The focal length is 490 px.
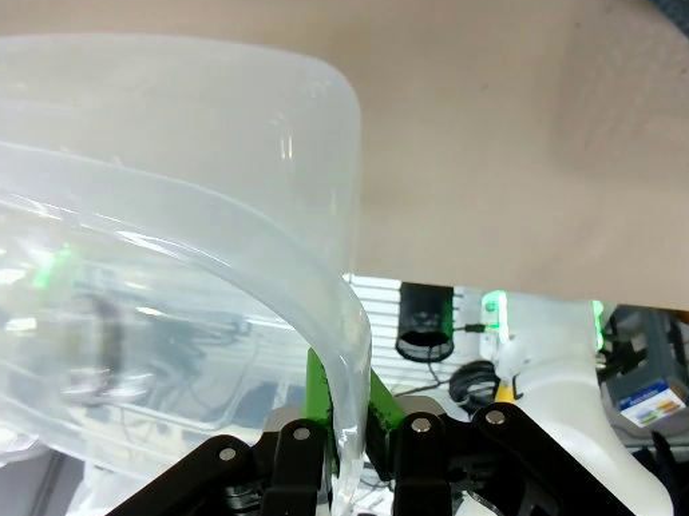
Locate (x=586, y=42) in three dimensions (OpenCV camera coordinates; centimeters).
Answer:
(17.0, -15.2, 28.9)

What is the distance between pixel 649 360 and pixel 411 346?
49.51 inches

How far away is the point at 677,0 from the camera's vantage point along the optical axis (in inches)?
8.06

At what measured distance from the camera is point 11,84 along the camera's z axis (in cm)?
35.7

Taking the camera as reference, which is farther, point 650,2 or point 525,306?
point 525,306

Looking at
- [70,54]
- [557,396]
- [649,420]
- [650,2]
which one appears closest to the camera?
[650,2]

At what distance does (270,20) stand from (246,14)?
0.019 metres

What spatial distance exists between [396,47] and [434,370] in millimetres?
570

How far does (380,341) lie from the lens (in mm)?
700

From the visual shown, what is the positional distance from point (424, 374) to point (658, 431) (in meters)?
2.265

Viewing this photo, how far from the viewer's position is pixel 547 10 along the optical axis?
0.280 m

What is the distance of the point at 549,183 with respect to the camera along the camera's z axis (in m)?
0.373

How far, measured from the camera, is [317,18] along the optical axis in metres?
0.311

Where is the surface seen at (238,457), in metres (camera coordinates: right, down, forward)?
(-0.023, 0.044, 0.098)

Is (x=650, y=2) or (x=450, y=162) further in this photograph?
(x=450, y=162)

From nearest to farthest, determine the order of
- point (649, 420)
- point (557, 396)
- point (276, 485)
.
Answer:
point (276, 485) → point (557, 396) → point (649, 420)

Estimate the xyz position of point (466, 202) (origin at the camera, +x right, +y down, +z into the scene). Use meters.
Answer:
(0.103, -0.047, 0.400)

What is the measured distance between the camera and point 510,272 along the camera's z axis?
446mm

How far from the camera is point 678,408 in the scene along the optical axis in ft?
4.511

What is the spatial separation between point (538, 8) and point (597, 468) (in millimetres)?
452

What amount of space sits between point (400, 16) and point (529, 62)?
0.096 m

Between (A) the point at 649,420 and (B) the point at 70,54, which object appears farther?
(A) the point at 649,420

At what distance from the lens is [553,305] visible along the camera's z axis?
570 mm
